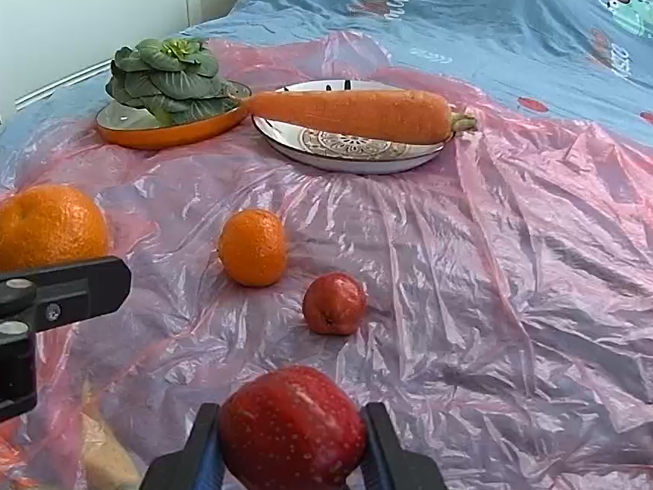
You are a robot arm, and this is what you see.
Operator: Quick check: the red apple @ (294,437) wider than 10 mm?
Robot: yes
Operator: What's farther from the viewpoint: the large orange @ (45,225) or the red apple @ (294,437)? Answer in a sentence.
Robot: The large orange is deeper.
